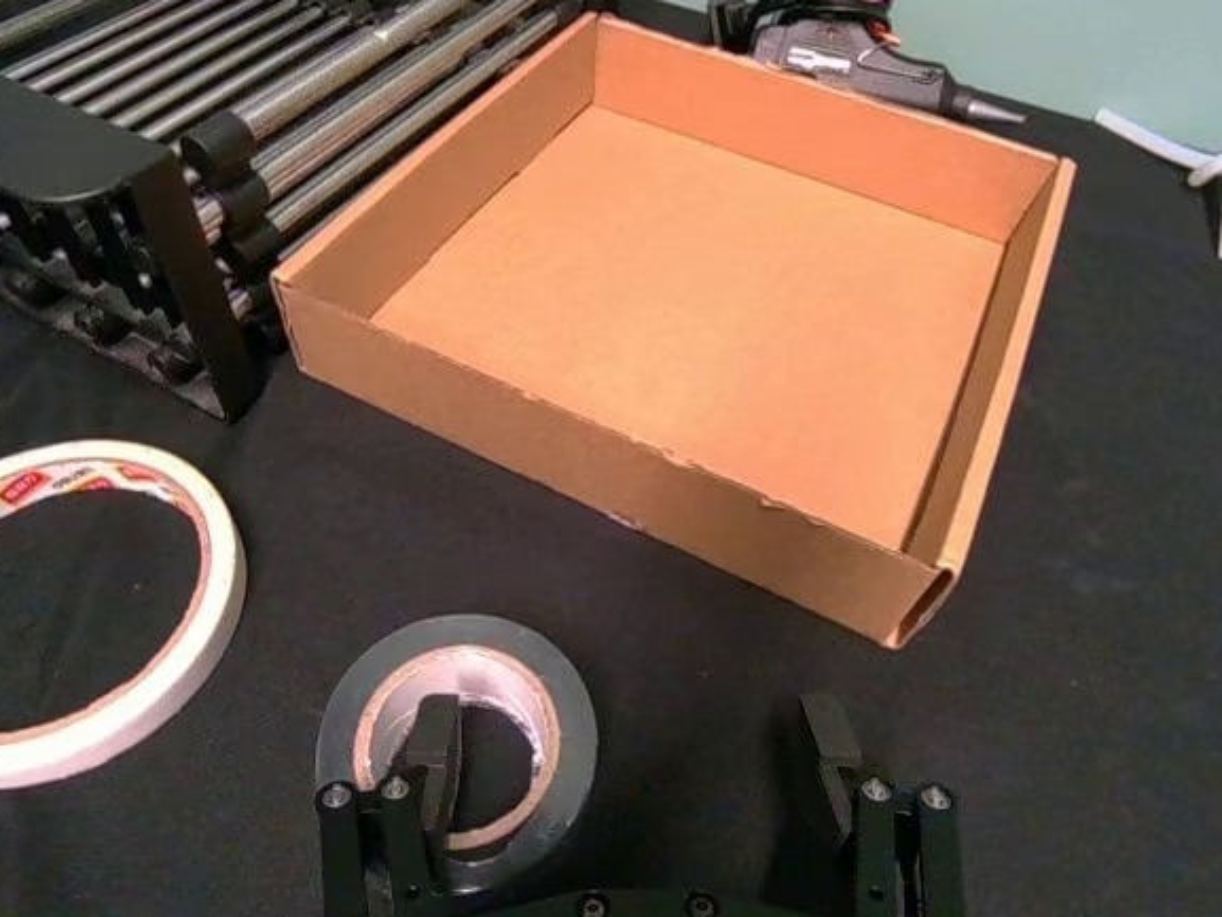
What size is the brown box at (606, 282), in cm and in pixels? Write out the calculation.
True size ≈ 20.1 cm
Edges: (357, 201), (1007, 413)
Size in the image = √((1007 − 357)² + (413 − 201)²) = 684 px
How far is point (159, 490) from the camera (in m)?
0.233
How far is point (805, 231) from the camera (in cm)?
32.7
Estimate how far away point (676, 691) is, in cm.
20.9
